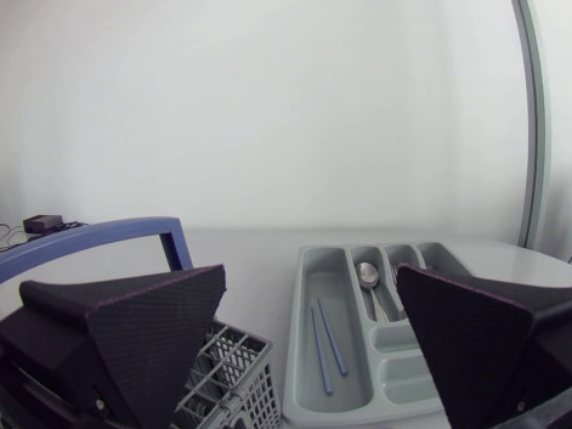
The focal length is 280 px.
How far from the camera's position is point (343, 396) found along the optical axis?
24.1 cm

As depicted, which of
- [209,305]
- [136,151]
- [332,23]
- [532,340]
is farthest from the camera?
[136,151]

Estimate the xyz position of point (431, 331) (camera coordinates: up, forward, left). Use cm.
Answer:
(-4.0, 7.8, -4.8)

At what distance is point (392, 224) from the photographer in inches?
31.07

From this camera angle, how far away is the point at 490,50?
0.595 metres

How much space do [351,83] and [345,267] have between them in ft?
1.721

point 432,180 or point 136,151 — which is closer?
point 432,180

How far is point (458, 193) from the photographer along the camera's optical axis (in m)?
0.736

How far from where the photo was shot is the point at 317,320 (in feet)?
1.267

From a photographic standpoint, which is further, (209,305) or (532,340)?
(209,305)

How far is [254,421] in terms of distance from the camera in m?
0.161

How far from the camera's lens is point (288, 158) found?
0.780m

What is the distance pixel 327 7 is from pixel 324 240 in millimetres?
684

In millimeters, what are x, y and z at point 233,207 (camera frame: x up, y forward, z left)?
(21, 839, 161)

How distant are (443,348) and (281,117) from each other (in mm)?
756

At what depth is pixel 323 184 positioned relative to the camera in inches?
30.94

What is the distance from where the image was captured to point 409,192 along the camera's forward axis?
758 mm

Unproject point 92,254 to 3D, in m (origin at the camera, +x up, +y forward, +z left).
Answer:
(-0.122, 0.656, 0.566)

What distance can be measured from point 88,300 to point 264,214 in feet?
2.578

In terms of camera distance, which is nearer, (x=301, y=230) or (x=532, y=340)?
(x=532, y=340)

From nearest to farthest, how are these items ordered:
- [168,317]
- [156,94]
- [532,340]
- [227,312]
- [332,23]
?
[532,340], [168,317], [227,312], [332,23], [156,94]

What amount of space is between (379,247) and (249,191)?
0.452m

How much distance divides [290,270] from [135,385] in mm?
512
